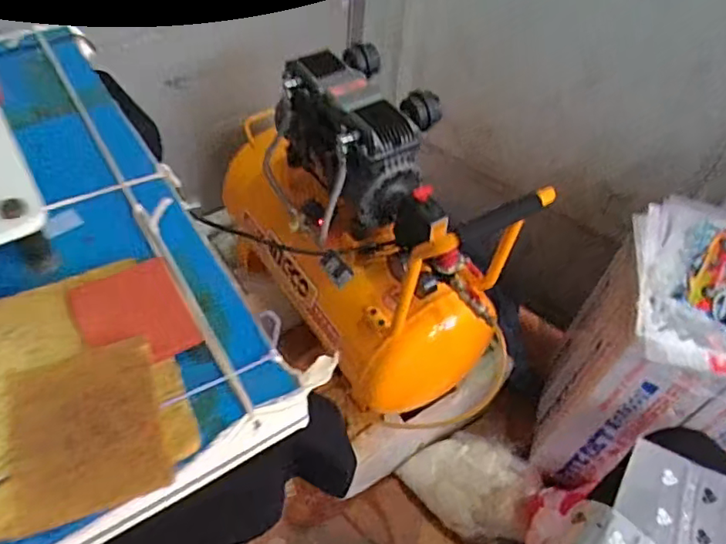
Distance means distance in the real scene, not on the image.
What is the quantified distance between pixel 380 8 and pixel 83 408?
1227 millimetres

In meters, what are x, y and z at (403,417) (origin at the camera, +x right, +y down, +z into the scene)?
(0.087, 0.309, 1.244)

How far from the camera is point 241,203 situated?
132.9 cm

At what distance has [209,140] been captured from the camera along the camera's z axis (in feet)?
4.913

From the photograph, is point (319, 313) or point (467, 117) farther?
point (467, 117)

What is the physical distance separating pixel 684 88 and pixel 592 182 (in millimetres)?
321

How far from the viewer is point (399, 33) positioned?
1.389m

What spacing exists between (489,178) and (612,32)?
19.10 inches

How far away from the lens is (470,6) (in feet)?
4.184

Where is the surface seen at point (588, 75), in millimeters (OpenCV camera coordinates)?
(462, -405, 1200)

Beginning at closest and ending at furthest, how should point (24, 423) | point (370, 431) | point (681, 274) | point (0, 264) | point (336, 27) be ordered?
1. point (24, 423)
2. point (0, 264)
3. point (681, 274)
4. point (370, 431)
5. point (336, 27)

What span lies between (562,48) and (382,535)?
114.1cm

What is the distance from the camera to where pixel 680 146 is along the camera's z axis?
3.643 feet

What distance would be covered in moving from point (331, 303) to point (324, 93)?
1.285 ft

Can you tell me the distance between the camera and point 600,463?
1.258m

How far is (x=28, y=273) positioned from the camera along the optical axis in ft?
1.635

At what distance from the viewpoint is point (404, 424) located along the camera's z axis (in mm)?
1250

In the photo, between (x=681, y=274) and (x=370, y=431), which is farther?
(x=370, y=431)

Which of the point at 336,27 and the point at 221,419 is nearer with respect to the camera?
the point at 221,419

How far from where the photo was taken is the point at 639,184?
4.068ft

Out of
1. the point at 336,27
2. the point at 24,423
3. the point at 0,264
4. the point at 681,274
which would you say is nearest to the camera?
the point at 24,423

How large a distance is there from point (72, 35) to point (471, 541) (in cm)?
123.2

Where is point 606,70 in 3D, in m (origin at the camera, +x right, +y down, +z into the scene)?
(0.484, -0.401, 1.162)
